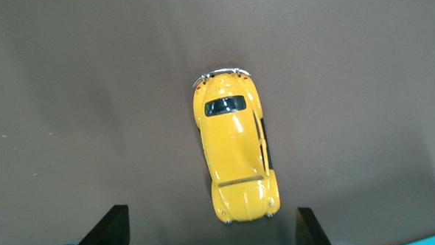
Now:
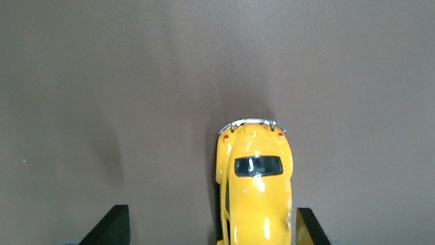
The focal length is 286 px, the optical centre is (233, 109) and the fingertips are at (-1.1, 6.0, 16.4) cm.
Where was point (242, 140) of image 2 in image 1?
[211, 88]
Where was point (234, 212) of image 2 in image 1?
[210, 144]
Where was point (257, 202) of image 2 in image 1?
[227, 135]
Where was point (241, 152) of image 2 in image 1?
[210, 97]
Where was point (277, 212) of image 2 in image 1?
[246, 141]
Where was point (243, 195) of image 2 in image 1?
[214, 131]
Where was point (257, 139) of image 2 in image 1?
[224, 85]
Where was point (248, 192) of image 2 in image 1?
[218, 128]
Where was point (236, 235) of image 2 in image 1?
[214, 165]
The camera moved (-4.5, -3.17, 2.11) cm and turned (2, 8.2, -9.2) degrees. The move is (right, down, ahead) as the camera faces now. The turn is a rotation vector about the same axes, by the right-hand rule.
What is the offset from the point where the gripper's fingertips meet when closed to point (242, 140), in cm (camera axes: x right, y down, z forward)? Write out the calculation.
In image 1: (211, 88)
Lens distortion: small
With the camera's turn undone = (211, 88) rotated by (-2, -8.2, 9.2) degrees = (172, 91)
Parallax in x = 172 − 242 = -70 px
Pixels from centre = 172 − 233 = -61 px
Depth = (focal length × move right − pixels from centre × move ahead) ÷ parallax = (286 × (-4.5) − (-61) × 2.11) ÷ (-70) = (-1287 − (-128.71)) ÷ (-70) = -1158.29 ÷ (-70) = 16.5 cm
Right of the camera = (x − centre x) × depth ÷ focal length = (242 − 233) × 16.5 ÷ 286 = 0.5 cm
Down from the camera = (y − centre y) × depth ÷ focal length = (140 − 109) × 16.5 ÷ 286 = 1.8 cm
Offset = (right, down, depth) − fingertips = (0.5, 1.8, 16.5) − (-1.1, 6.0, 16.4) = (1.6, -4.2, 0.1) cm
Would the fingertips close on that exact spot? no
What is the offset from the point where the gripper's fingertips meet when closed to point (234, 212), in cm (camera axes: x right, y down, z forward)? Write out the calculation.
In image 1: (210, 144)
Lens distortion: small
With the camera's turn undone = (210, 144) rotated by (-2, -8.2, 9.2) degrees = (162, 148)
Parallax in x = 162 − 234 = -72 px
Pixels from centre = 162 − 233 = -71 px
Depth = (focal length × move right − pixels from centre × move ahead) ÷ parallax = (286 × (-4.5) − (-71) × 2.11) ÷ (-72) = (-1287 − (-149.81)) ÷ (-72) = -1137.19 ÷ (-72) = 15.8 cm
Right of the camera = (x − centre x) × depth ÷ focal length = (234 − 233) × 15.8 ÷ 286 = 0.1 cm
Down from the camera = (y − centre y) × depth ÷ focal length = (212 − 109) × 15.8 ÷ 286 = 5.7 cm
Offset = (right, down, depth) − fingertips = (0.1, 5.7, 15.8) − (-1.1, 6.0, 16.4) = (1.2, -0.3, -0.6) cm
Would the fingertips close on that exact spot? yes
